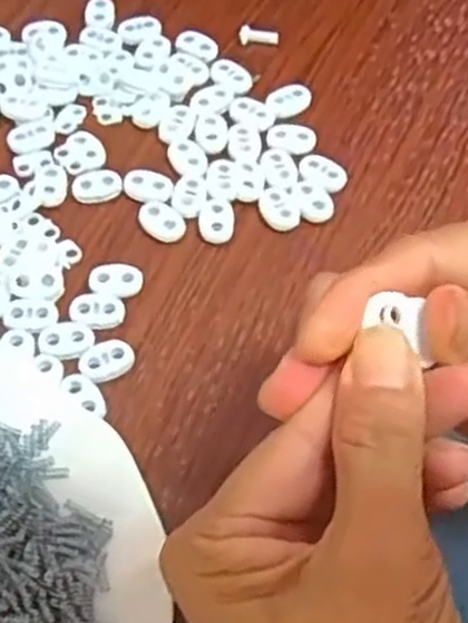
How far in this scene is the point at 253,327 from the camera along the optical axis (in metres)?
0.340

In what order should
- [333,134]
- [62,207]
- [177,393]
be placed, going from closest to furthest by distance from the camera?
[177,393] < [62,207] < [333,134]

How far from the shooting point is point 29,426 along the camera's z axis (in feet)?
0.941

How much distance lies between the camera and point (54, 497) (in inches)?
10.85

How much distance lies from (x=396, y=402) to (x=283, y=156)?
206mm

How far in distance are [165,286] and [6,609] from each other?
151 mm

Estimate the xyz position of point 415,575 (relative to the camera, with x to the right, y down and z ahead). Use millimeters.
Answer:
(38, 55, 168)

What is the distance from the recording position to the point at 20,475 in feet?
0.911

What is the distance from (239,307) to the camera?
34.4 centimetres

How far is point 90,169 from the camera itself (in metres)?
0.371

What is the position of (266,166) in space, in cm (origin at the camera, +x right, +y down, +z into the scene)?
(1.4, -6.6, 37.6)

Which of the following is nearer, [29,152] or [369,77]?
[29,152]

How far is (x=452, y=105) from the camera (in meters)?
0.420

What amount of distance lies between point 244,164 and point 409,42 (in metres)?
0.129

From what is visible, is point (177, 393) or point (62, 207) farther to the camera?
point (62, 207)

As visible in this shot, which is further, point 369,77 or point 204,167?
point 369,77

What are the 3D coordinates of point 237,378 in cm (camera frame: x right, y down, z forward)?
(0.1, 2.7, 32.5)

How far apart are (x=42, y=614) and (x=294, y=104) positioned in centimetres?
26.4

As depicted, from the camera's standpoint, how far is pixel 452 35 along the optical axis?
0.448 m

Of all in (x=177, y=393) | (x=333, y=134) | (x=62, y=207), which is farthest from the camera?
(x=333, y=134)

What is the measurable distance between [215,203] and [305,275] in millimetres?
52

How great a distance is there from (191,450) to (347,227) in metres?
0.127

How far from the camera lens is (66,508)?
0.273m
